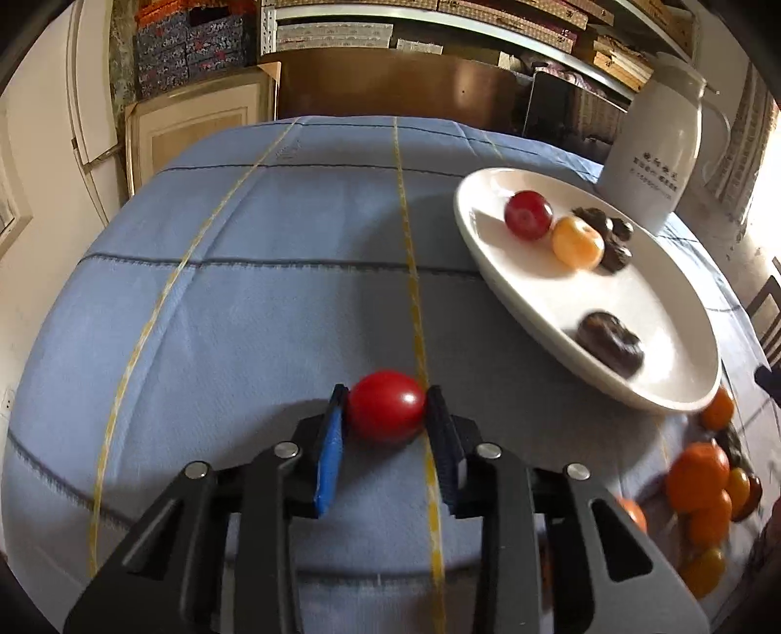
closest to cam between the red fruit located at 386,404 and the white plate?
the red fruit

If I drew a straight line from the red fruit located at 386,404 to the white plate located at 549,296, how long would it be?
13.6 centimetres

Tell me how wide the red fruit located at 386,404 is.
2.8 centimetres

